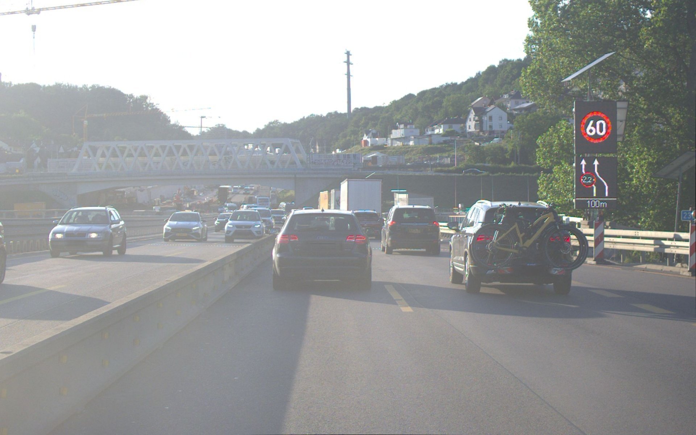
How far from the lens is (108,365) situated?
974 centimetres

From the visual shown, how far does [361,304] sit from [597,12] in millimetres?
61340

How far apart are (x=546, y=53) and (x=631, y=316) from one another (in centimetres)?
6216

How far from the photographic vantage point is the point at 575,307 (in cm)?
1877

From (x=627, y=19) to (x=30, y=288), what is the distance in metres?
57.9

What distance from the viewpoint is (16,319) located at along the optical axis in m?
15.8

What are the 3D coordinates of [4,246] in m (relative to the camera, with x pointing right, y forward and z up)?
(-6.10, 22.17, -0.60)

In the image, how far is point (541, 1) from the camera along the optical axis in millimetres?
76854

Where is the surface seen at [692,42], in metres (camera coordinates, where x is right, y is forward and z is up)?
(20.57, 73.71, 10.08)

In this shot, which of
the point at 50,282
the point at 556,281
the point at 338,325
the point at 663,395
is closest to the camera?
the point at 663,395

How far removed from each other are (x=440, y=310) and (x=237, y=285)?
4.09 meters

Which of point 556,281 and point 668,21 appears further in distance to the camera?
point 668,21

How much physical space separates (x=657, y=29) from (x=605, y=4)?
11296 mm

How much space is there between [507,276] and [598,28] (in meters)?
55.8

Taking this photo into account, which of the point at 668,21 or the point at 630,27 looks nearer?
the point at 668,21

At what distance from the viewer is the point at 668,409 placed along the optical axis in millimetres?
9498

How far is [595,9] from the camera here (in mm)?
75545

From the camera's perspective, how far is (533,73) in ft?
254

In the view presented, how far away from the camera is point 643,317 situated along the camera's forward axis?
1720 cm

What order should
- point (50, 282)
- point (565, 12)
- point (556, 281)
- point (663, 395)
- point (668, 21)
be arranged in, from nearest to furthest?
point (663, 395) → point (556, 281) → point (50, 282) → point (668, 21) → point (565, 12)

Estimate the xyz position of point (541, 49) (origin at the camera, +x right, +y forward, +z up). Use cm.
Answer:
(1222, 7753, 1013)

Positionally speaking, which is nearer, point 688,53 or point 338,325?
point 338,325

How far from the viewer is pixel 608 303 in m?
19.6
